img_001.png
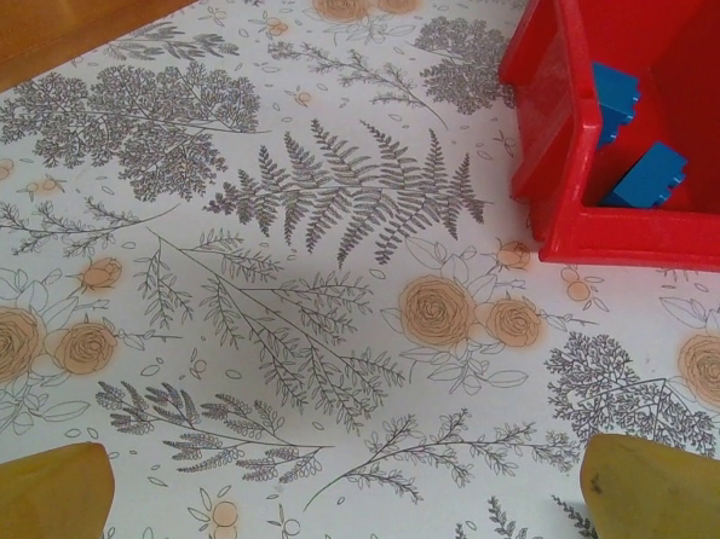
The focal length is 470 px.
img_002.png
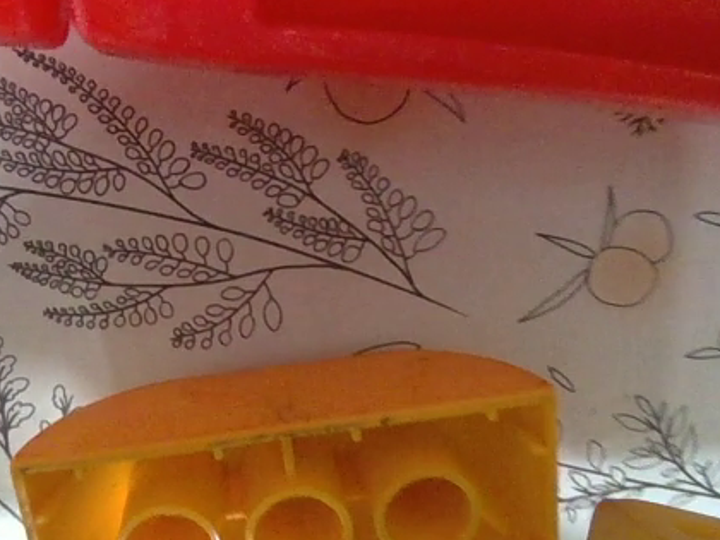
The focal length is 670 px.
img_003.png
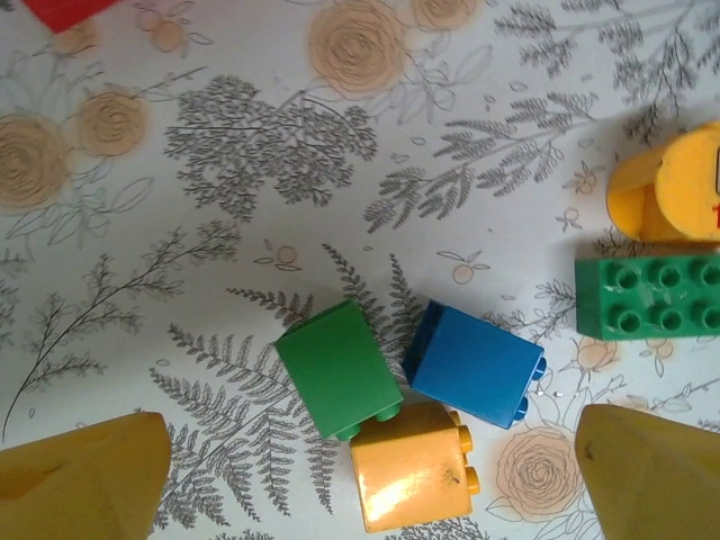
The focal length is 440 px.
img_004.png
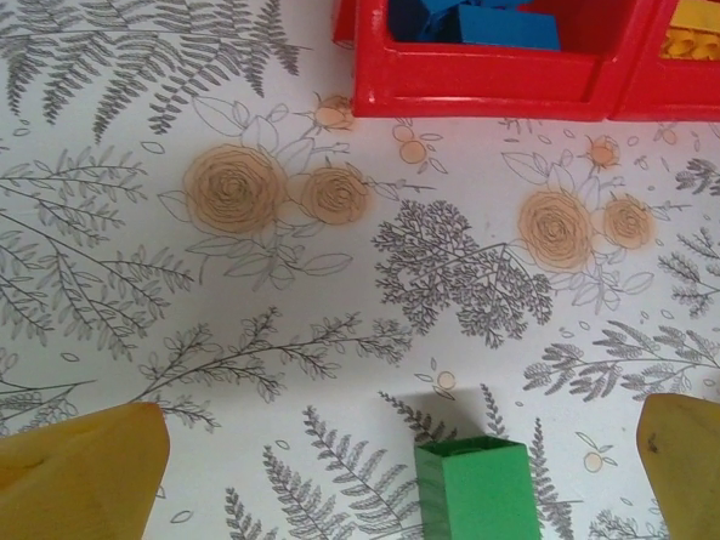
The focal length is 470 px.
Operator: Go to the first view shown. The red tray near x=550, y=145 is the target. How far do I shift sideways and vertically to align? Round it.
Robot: Right by 0.10 m and up by 0.04 m
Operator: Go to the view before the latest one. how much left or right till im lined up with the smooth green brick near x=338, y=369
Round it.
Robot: Left by 0.01 m
